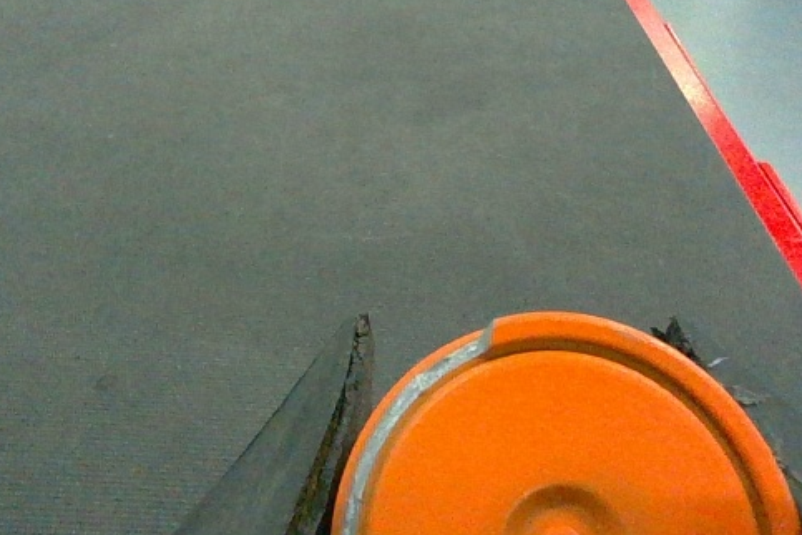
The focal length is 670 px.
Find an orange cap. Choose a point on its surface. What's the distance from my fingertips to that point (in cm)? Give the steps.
Where the fingertips would meet: pixel (473, 355), depth ~ 10.1 cm
Orange cap: pixel (563, 466), depth ~ 6.4 cm
Ahead = object depth - fingertip depth = 6.4 - 10.1 = -3.7 cm
Right of the fingertips ~ 0.5 cm
Down from the fingertips ~ 0.3 cm
Total distance = sqrt(ahead**2 + right**2 + down**2) = sqrt((-3.7)**2 + 0.5**2 + 0.3**2) = 3.7 cm
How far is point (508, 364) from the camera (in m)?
0.070
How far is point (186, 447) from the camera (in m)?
0.295
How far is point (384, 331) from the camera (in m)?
0.357
